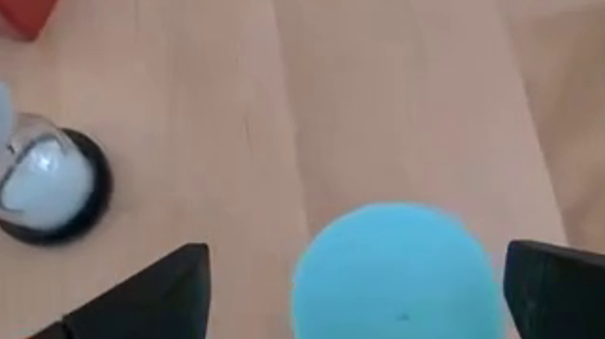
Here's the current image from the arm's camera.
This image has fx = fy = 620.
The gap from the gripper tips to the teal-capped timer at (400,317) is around 0.8 in.
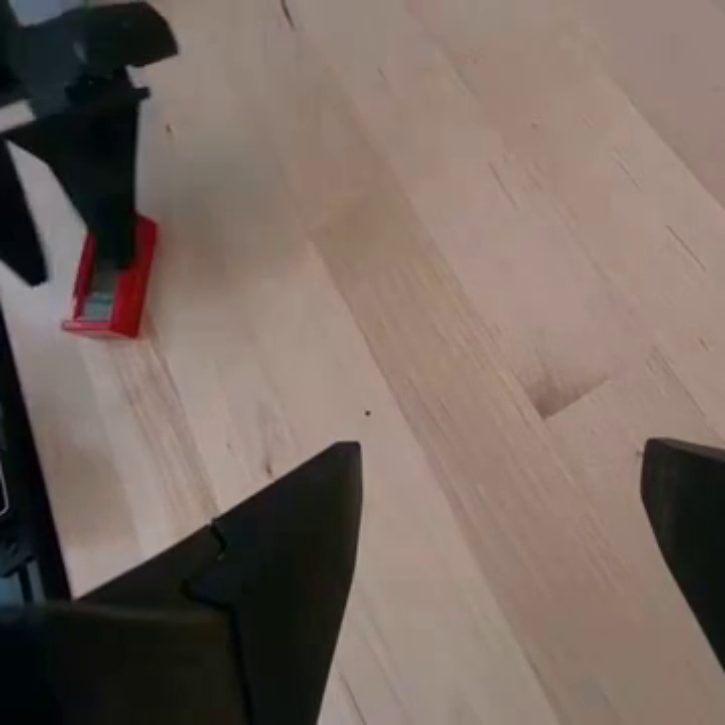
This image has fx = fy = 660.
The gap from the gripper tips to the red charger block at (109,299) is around 11.1 in.
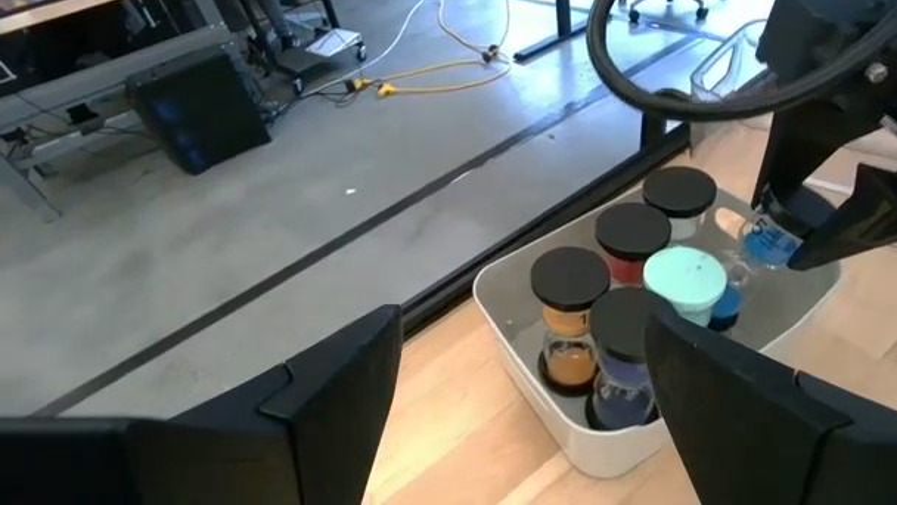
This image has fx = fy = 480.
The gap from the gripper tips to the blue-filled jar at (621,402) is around 8.2 in.
